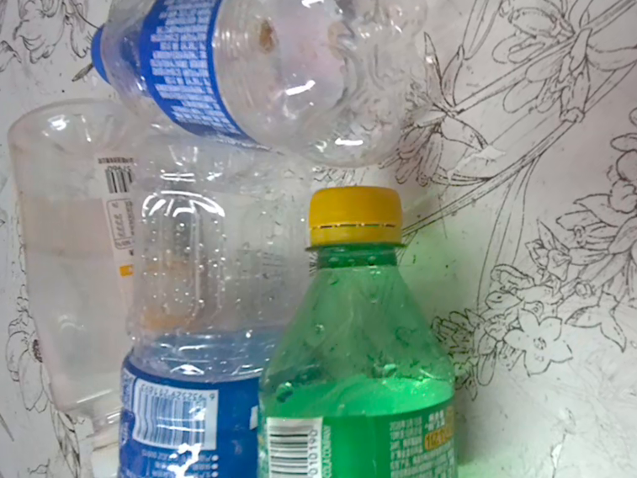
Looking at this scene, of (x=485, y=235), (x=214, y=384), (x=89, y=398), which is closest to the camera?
(x=485, y=235)

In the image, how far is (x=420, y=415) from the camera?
16.7 cm

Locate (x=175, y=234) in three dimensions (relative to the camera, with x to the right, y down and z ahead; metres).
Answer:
(-0.044, -0.002, 0.212)

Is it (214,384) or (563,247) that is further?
(214,384)

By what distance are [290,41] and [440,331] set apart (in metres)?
0.104

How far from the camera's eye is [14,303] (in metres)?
0.445

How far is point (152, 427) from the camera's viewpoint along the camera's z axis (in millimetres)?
216

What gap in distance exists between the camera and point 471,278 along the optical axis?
192mm

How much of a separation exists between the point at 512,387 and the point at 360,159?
0.286 ft

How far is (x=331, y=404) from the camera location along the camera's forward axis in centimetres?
17.0

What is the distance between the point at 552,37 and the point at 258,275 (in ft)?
0.417

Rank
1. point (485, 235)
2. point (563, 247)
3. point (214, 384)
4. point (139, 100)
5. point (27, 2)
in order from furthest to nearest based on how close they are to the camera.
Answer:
point (27, 2), point (139, 100), point (214, 384), point (485, 235), point (563, 247)

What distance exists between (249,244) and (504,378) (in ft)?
0.323

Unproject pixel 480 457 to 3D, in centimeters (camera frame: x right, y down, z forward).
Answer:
(5.7, 7.1, 19.3)

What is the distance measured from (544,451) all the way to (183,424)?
0.120 metres

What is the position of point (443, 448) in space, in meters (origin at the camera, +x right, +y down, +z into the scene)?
(0.039, 0.059, 0.171)

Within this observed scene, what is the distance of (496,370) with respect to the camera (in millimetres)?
187

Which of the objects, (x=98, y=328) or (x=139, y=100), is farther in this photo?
(x=98, y=328)

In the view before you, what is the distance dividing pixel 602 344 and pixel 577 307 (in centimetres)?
1.3

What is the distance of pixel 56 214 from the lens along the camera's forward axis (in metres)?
0.281

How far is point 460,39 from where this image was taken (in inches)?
7.47

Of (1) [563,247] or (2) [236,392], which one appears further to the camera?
(2) [236,392]

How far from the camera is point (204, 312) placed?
0.697ft
